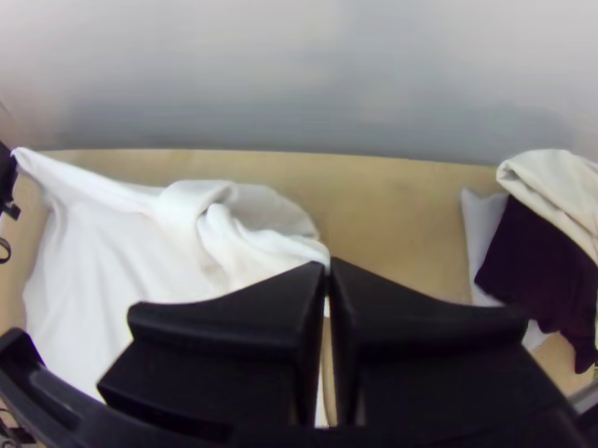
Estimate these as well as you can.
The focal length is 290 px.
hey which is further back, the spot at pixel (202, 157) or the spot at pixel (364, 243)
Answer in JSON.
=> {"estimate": "spot at pixel (202, 157)"}
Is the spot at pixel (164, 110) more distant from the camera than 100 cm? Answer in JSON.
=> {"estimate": false}
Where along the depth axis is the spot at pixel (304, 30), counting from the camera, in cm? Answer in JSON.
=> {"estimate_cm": 30.6}
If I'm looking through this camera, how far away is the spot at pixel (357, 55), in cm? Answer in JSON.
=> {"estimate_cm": 32.9}
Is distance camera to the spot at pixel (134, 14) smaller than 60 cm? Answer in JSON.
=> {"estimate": true}
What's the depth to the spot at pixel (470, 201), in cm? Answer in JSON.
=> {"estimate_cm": 28.2}
